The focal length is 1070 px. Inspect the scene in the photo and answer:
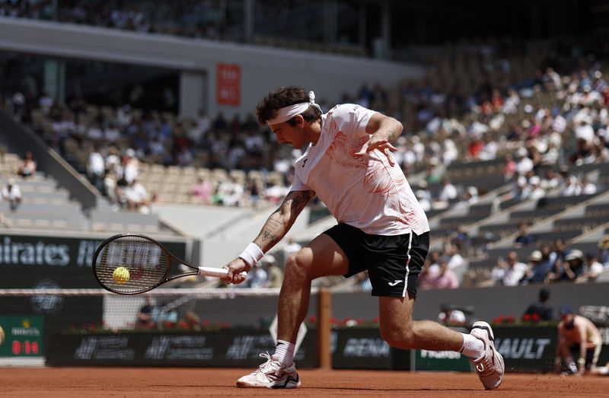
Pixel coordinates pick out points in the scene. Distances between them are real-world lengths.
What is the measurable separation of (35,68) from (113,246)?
82.8ft

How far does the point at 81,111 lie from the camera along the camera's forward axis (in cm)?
3020

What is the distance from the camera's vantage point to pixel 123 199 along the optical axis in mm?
25672

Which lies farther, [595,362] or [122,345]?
[122,345]

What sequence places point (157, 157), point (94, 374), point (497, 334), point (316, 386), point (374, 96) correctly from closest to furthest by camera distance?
point (316, 386)
point (94, 374)
point (497, 334)
point (157, 157)
point (374, 96)

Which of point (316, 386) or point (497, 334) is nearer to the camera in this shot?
point (316, 386)

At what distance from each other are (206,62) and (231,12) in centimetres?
213

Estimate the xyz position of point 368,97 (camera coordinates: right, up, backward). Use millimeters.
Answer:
(2099, 3303, -34812)

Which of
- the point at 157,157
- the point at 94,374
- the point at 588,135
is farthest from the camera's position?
the point at 157,157

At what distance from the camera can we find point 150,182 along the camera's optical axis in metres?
27.8

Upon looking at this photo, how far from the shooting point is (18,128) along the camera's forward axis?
1097 inches

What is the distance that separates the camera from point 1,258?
2166cm

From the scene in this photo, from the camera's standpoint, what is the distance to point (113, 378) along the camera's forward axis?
10.6 metres

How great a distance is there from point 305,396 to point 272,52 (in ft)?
99.0

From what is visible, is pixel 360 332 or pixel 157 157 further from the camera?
pixel 157 157

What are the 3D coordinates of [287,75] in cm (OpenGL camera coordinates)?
(-58, 416, -3603)

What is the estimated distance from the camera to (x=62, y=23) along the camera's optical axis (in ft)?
104

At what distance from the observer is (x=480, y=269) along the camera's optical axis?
822 inches

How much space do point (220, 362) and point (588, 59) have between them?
1766 centimetres

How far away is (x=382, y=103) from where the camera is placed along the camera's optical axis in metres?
34.1

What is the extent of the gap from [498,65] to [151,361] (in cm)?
1945

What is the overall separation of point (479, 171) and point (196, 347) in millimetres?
10686

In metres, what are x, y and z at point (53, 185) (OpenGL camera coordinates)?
(-6.20, 0.34, -26.39)
